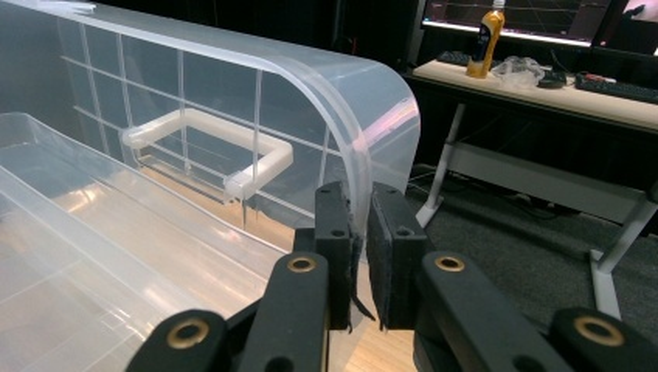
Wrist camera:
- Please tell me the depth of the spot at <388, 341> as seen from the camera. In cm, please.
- 35 cm
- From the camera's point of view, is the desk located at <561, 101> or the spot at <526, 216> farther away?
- the spot at <526, 216>
